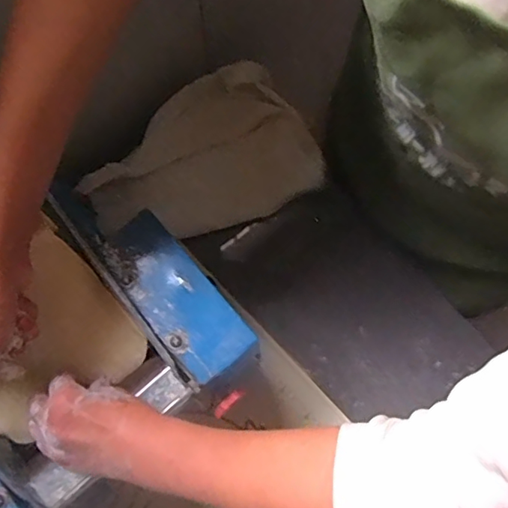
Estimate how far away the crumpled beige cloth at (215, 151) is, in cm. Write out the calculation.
Edges: (97, 223), (297, 111)
Actual span: about 35.3 cm
Apparent span = sqrt((297 - 97)^2 + (223 - 111)^2) = 229 px
Focal length: about 520 px
Distance from the camera = focal length * actual span / apparent span = 520 * 35.3 / 229 = 80.2 cm
